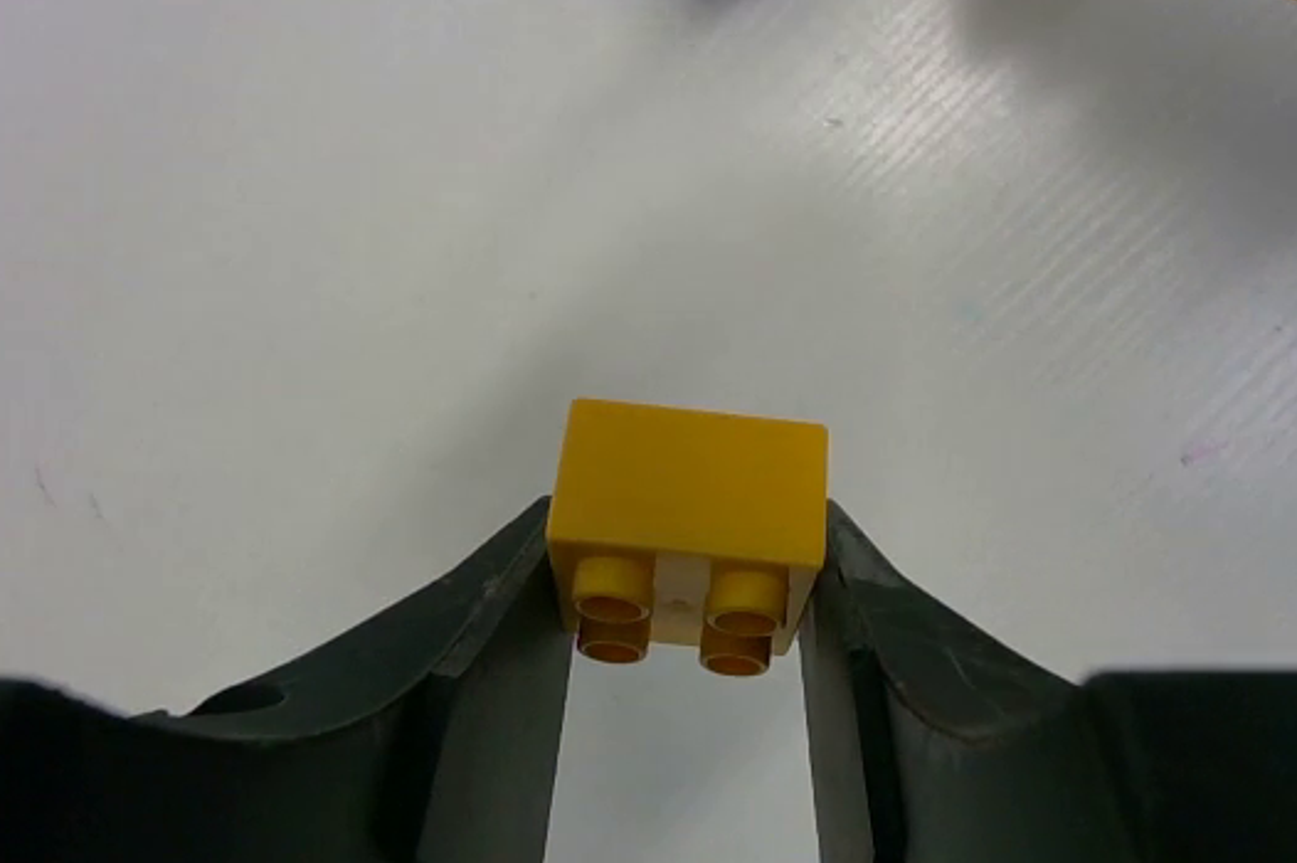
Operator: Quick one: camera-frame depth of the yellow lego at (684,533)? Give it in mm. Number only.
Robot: 108
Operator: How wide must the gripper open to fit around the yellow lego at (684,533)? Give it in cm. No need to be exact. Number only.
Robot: 3
